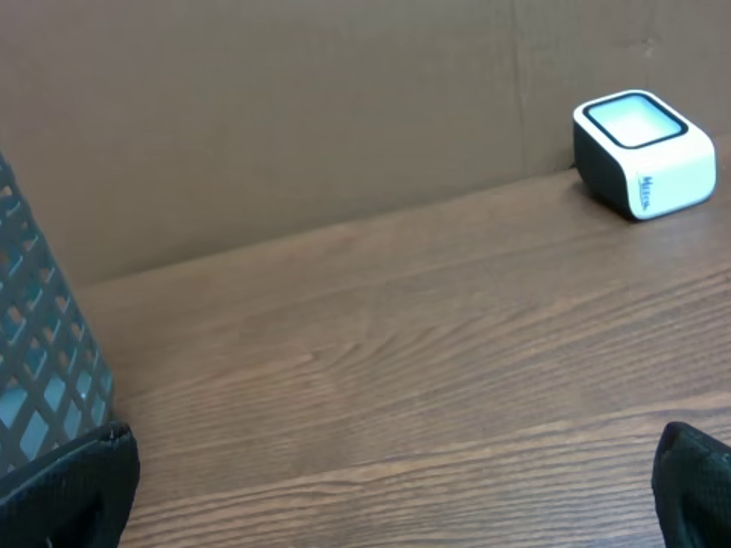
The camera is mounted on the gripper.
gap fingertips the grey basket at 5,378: 23.2 centimeters
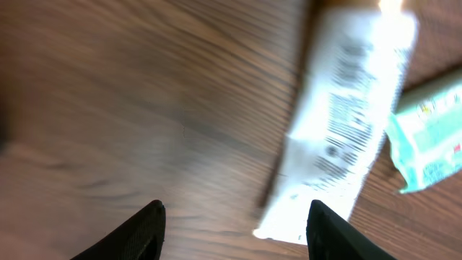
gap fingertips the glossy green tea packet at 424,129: 14.9 centimeters
